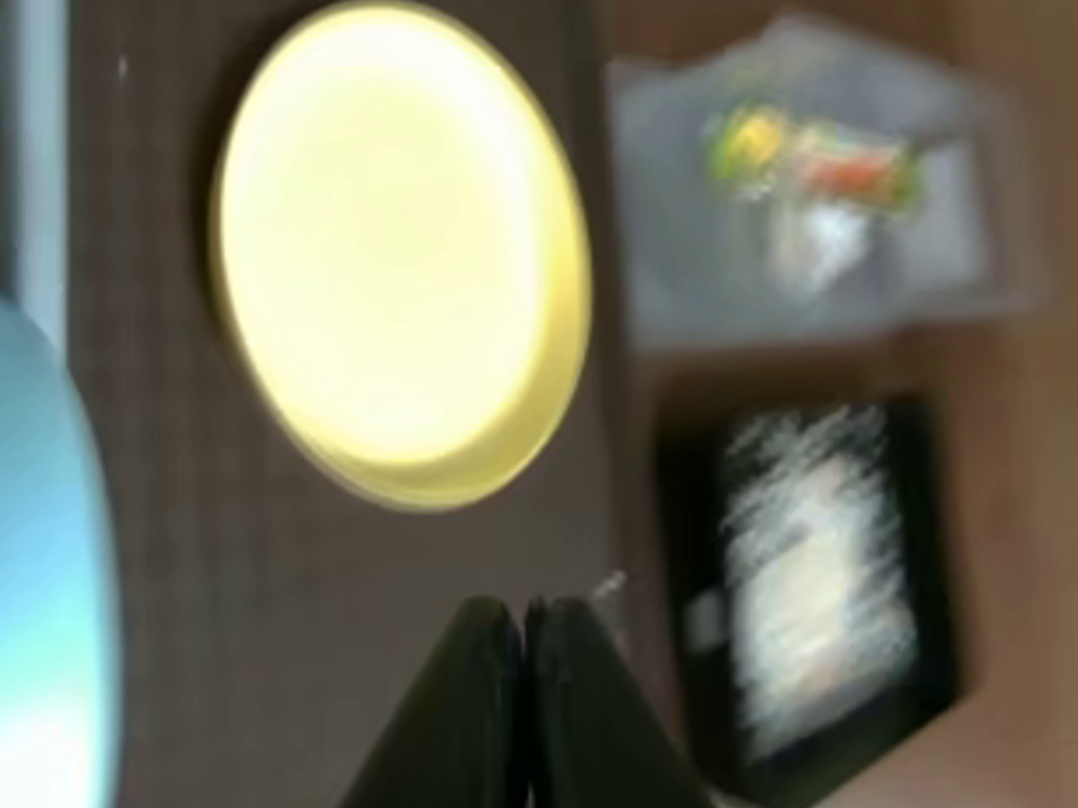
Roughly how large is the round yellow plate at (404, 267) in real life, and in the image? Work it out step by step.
Real size ≈ 18.8 cm
Edges: (402, 5), (402, 505)
Size in the image = 505 - 5 = 500 px
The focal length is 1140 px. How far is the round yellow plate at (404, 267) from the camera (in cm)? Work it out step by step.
Distance = focal length · real size / size in the image = 1140 · 18.8 / 500 = 42.9 cm
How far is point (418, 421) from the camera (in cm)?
42.7
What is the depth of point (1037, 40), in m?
0.979
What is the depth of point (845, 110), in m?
0.634
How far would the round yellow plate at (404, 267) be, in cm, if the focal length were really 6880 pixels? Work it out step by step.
Distance = focal length · real size / size in the image = 6880 · 18.8 / 500 = 258.7 cm
